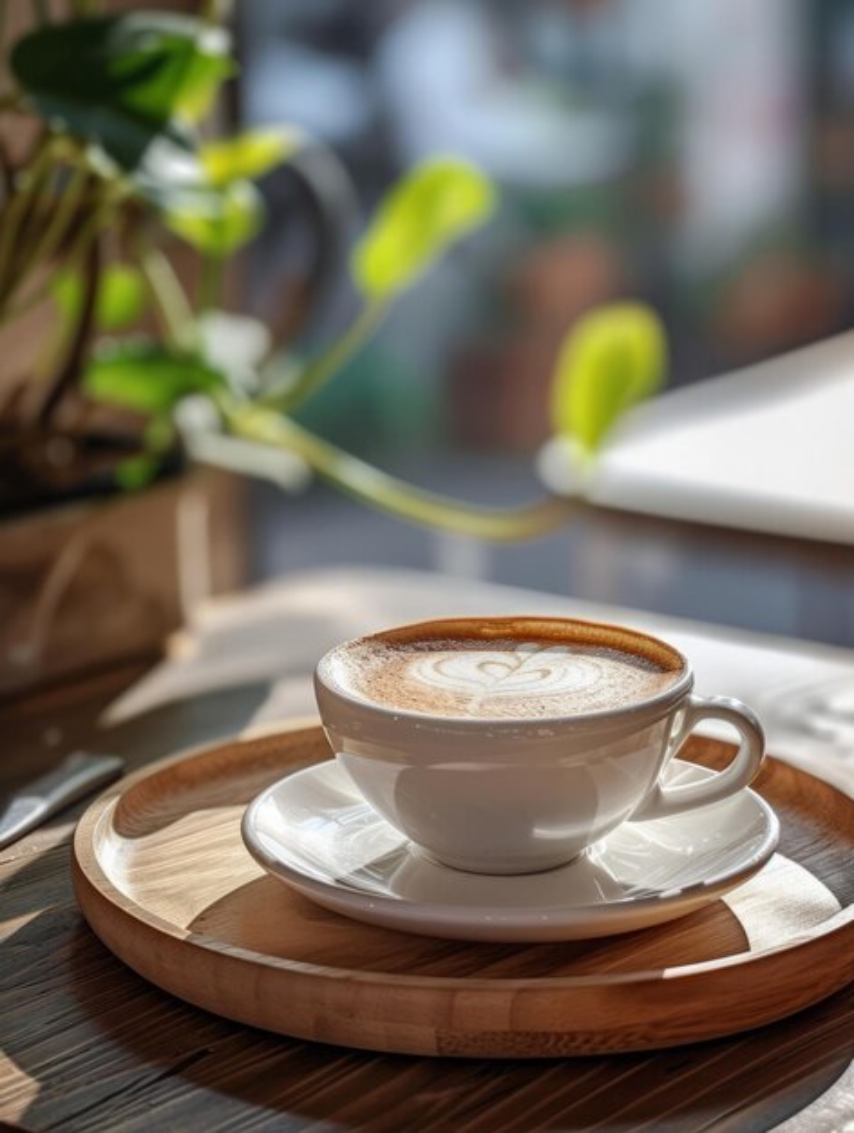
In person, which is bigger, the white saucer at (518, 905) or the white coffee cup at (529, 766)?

white saucer

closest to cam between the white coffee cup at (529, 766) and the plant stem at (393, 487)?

white coffee cup

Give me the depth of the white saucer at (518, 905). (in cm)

68.1

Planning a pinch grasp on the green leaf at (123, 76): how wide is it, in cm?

7.7

